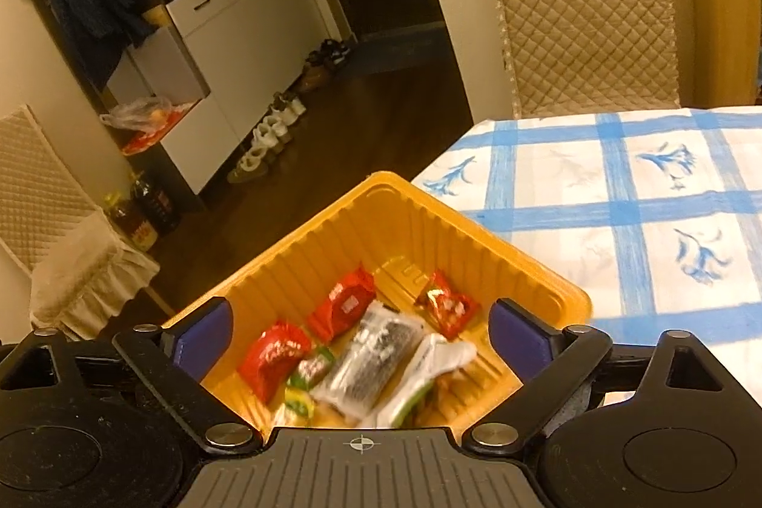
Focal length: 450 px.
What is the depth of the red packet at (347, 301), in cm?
35.1
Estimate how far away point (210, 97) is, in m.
2.080
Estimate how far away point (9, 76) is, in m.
1.425
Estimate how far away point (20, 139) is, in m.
1.344
